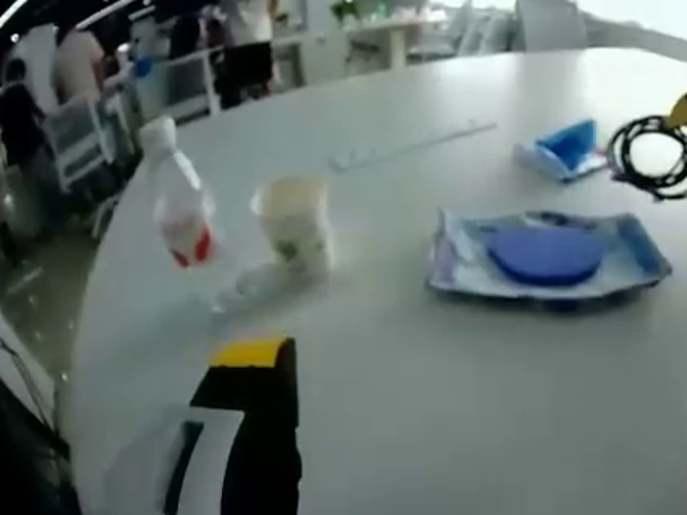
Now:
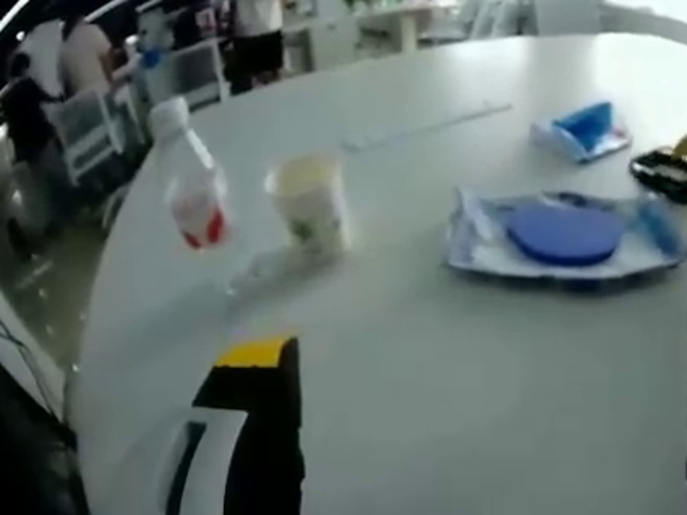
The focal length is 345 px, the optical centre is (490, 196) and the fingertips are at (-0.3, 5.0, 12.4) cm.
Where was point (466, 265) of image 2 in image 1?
[447, 285]
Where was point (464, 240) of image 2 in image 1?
[445, 261]
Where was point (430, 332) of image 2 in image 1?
[412, 351]
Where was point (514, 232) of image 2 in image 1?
[495, 252]
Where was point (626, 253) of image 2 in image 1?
[607, 272]
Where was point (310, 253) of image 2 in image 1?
[294, 271]
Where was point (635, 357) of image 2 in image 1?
[617, 374]
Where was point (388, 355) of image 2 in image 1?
[372, 372]
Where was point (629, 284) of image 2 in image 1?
[610, 303]
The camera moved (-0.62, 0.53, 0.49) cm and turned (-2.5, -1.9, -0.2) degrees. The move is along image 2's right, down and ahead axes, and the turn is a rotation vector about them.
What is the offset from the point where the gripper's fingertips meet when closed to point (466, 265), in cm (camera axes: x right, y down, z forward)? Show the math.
Match in image 1: (447, 285)
Lens distortion: small
Corrected for the turn = (447, 285) rotated by (2.5, 1.9, 0.2) degrees = (459, 269)
Shift in x = 459 - 466 = -7 px, too small to triangulate
Depth: about 26.5 cm
Right of the camera = (x - centre x) * depth / focal length = (466 - 490) * 26.5 / 345 = -1.8 cm
Down from the camera = (y - centre y) * depth / focal length = (265 - 196) * 26.5 / 345 = 5.3 cm
From the fingertips = (right, down, depth) - fingertips = (-1.8, 5.3, 26.5) - (-0.3, 5.0, 12.4) = (-1.5, 0.3, 14.1) cm
Between the fingers? no
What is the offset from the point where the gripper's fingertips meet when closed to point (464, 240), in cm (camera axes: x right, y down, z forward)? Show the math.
Match in image 1: (445, 261)
Lens distortion: small
Corrected for the turn = (445, 261) rotated by (2.5, 1.9, 0.2) degrees = (457, 245)
Shift in x = 457 - 464 = -7 px, too small to triangulate
Depth: about 28.7 cm
Right of the camera = (x - centre x) * depth / focal length = (464 - 490) * 28.7 / 345 = -2.2 cm
Down from the camera = (y - centre y) * depth / focal length = (240 - 196) * 28.7 / 345 = 3.7 cm
From the fingertips = (right, down, depth) - fingertips = (-2.2, 3.7, 28.7) - (-0.3, 5.0, 12.4) = (-1.9, -1.3, 16.3) cm
Between the fingers? no
